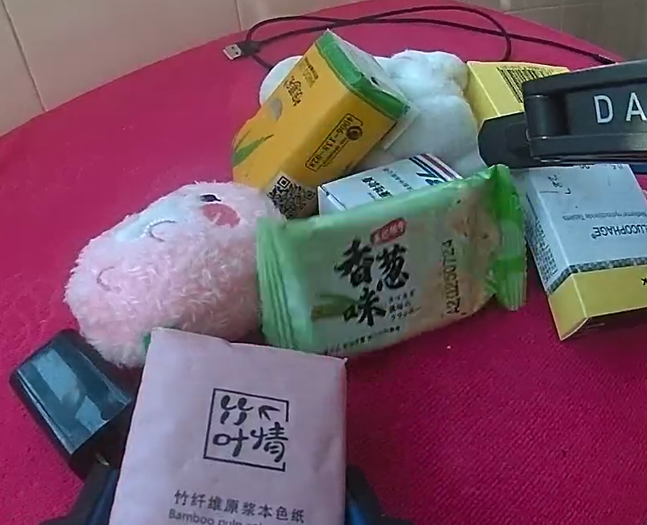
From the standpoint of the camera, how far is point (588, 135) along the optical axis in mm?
101

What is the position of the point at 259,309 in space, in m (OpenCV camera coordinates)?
(-0.018, 0.013, 0.139)

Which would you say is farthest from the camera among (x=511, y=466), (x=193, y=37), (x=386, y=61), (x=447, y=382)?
(x=193, y=37)

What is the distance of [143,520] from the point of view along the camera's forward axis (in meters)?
0.079

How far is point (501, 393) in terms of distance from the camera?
5.56 inches

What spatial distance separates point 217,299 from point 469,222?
3.25 inches

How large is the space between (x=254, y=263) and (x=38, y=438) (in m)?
0.092

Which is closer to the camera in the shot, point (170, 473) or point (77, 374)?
point (170, 473)

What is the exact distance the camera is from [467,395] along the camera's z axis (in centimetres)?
14.1

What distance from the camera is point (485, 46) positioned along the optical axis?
15.50 inches

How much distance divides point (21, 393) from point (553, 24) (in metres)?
1.063

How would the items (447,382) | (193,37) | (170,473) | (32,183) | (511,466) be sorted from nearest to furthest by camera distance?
(170,473)
(511,466)
(447,382)
(32,183)
(193,37)

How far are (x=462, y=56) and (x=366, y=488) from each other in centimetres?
36.7

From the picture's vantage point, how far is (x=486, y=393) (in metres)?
0.142

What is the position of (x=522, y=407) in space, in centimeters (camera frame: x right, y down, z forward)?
(6.3, 4.1, 13.8)

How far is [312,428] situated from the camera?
105mm

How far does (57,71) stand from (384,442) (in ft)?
1.190

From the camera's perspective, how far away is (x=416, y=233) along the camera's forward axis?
144 millimetres

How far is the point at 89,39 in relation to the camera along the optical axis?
0.334 metres

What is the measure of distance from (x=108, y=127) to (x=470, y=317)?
26.8 cm

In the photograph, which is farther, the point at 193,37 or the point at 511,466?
the point at 193,37

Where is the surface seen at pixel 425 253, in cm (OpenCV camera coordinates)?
(3.1, -0.3, 14.6)

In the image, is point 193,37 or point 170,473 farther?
point 193,37
